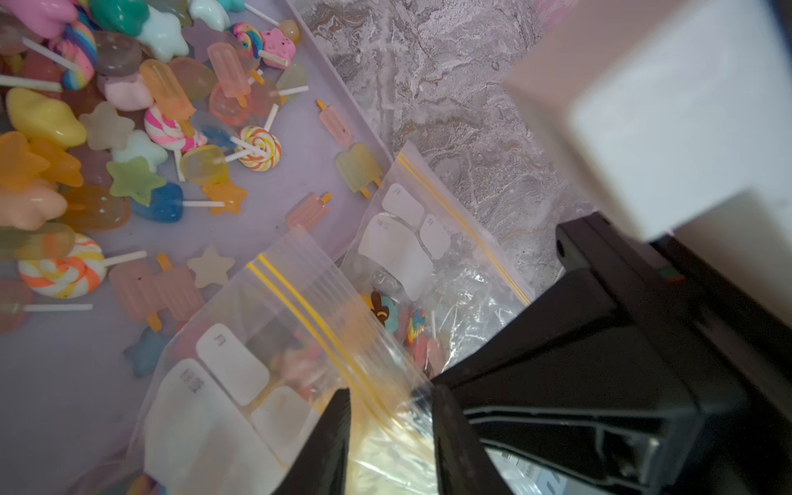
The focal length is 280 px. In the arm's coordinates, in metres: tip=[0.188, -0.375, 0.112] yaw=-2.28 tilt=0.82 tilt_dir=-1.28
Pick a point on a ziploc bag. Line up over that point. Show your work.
Ziploc bag: at (441, 300)
Spot straight below the gripper: (316, 354)
Error right in the picture ≈ 0.095 m
Error up in the picture ≈ 0.032 m
Picture right, in the arm's axes = (cos(yaw), sin(yaw)) = (cos(-2.28), sin(-2.28)) = (-0.651, -0.759)
Picture up, in the arm's axes = (-sin(yaw), cos(yaw)) = (0.759, -0.651)
Move = error right × picture right + error up × picture up = 0.095 × (-0.651, -0.759) + 0.032 × (0.759, -0.651) = (-0.038, -0.093) m
Target = tip + move = (0.188, -0.375) + (-0.038, -0.093) = (0.150, -0.468) m
Length of the move = √((-0.038)² + (-0.093)²) = 0.100 m
Lined up to begin with (within 0.02 m)? 0.100 ≥ 0.02, so no
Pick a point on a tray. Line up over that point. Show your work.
Tray: at (70, 387)
Spot straight below the gripper: (316, 354)
Error right in the picture ≈ -0.110 m
Error up in the picture ≈ -0.004 m
Picture right, in the arm's axes = (cos(yaw), sin(yaw)) = (cos(-2.28), sin(-2.28)) = (-0.651, -0.759)
Picture up, in the arm's axes = (-sin(yaw), cos(yaw)) = (0.759, -0.651)
Move = error right × picture right + error up × picture up = -0.110 × (-0.651, -0.759) + (-0.004) × (0.759, -0.651) = (0.069, 0.086) m
Target = tip + move = (0.188, -0.375) + (0.069, 0.086) = (0.257, -0.289) m
Length of the move = √(0.069² + 0.086²) = 0.110 m
Lined up to begin with (within 0.02 m)? 0.110 ≥ 0.02, so no
